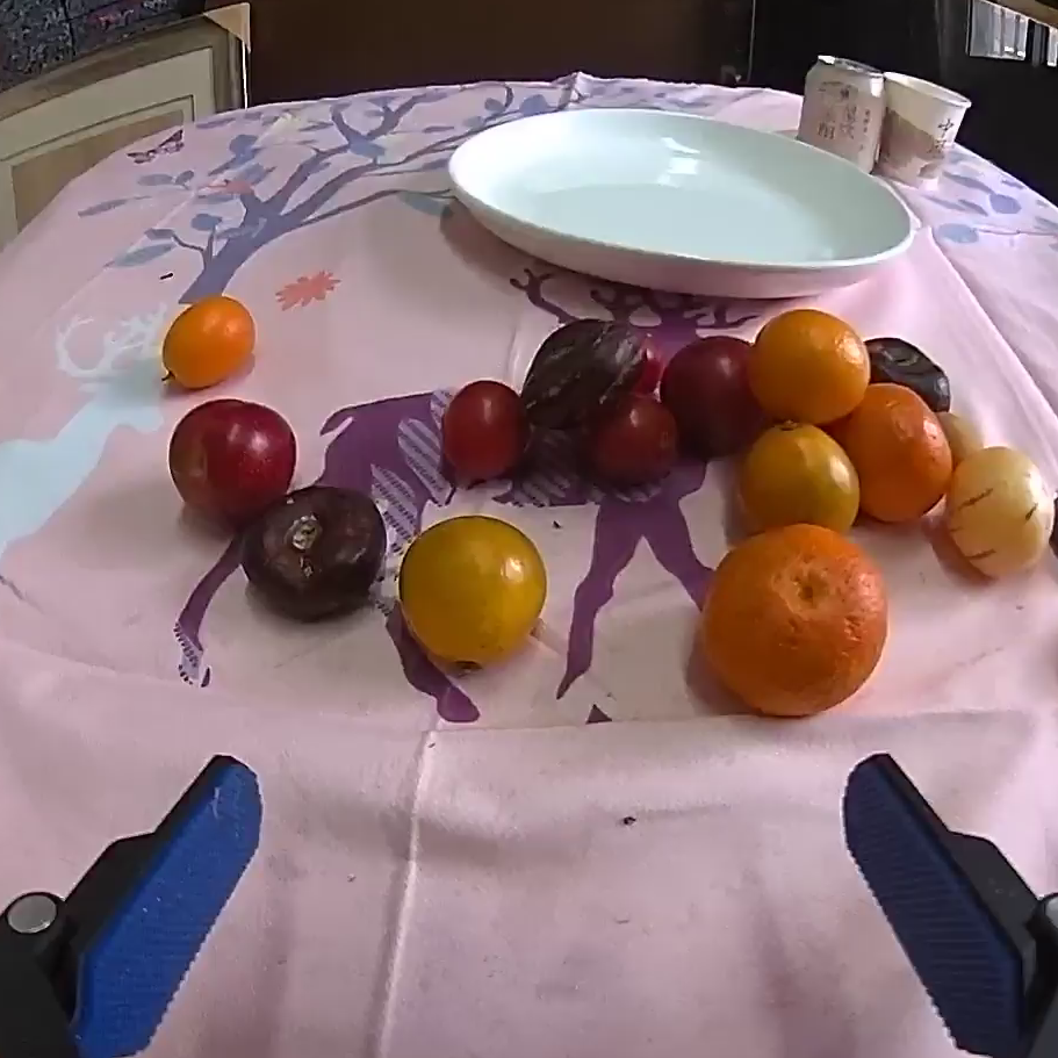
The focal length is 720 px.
open gripper how much for the yellow-orange fruit at (473, 591)?
Options: 2.2cm | 3.7cm | 1.3cm | 0.8cm
3.7cm
How far from the camera would you say the yellow-orange fruit at (473, 591) is?
Options: 23.9cm | 34.2cm | 16.7cm
16.7cm
depth of the white plate at (683, 201)
Options: 11.5cm | 38.2cm | 20.9cm
38.2cm
I want to know how far the white plate at (683, 201) is from the yellow-orange fruit at (473, 591).
Options: 20.8cm | 32.5cm | 50.6cm
32.5cm
